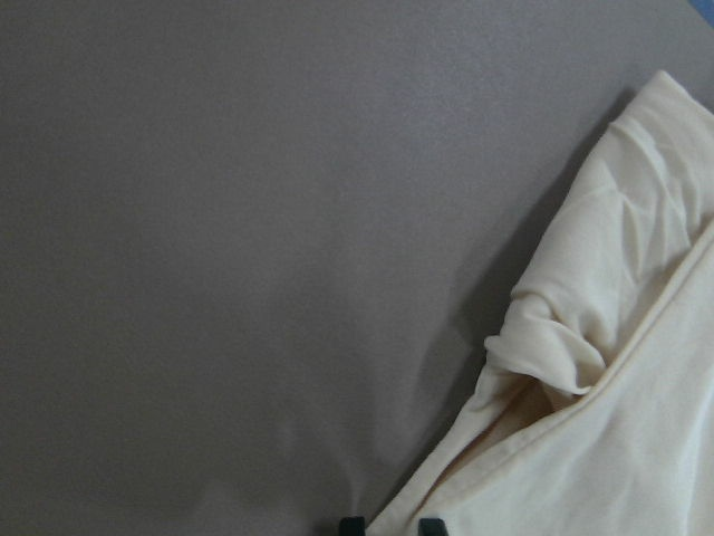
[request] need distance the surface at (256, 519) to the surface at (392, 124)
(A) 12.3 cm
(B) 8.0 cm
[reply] (A)
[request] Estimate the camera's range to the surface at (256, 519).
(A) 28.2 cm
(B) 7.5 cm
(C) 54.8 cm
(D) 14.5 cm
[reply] (D)
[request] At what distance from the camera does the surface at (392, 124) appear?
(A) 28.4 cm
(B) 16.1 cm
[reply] (B)
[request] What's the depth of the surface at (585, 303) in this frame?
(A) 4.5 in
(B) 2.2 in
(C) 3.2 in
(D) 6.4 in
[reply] (D)
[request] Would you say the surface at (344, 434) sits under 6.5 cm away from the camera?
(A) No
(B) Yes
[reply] (A)
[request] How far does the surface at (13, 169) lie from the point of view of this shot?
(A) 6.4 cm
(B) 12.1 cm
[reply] (B)
